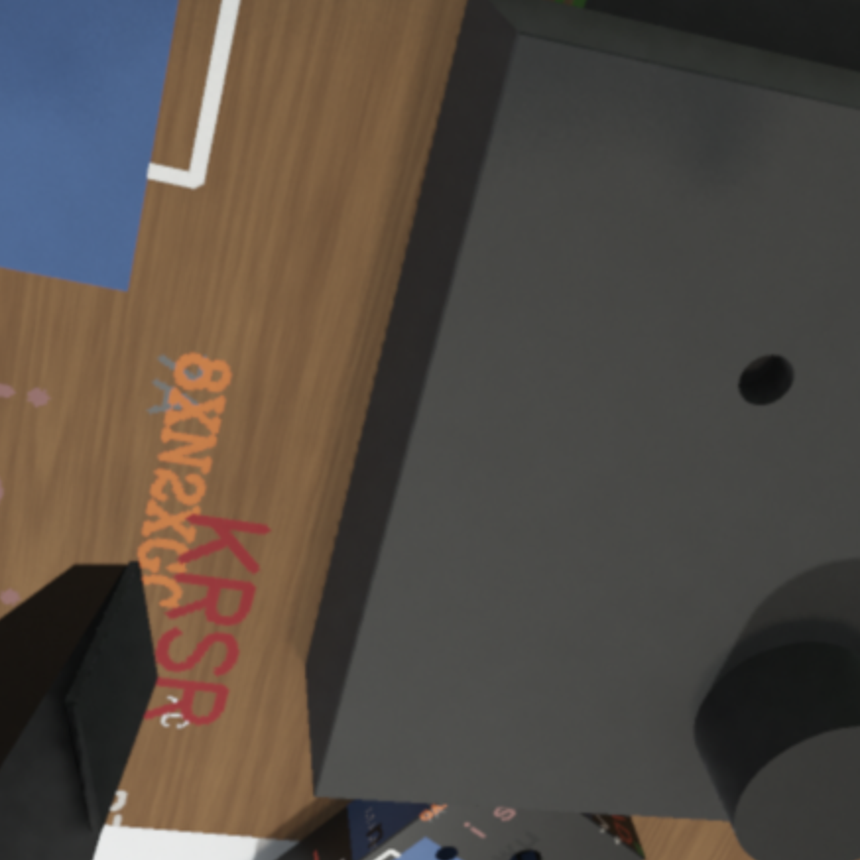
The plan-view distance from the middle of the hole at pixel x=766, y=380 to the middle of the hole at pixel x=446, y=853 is 168 millimeters.
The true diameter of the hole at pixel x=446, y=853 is 6 millimeters.
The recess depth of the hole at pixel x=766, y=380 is 9 millimeters.
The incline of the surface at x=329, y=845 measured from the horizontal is 90°.
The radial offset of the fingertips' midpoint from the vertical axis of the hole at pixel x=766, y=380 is 66 millimeters.
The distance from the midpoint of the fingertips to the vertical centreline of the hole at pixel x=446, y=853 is 174 millimeters.
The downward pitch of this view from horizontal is 58°.
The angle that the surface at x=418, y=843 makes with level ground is 0°.
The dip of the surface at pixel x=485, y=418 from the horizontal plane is 0°.
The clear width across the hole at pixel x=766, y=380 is 11 millimeters.
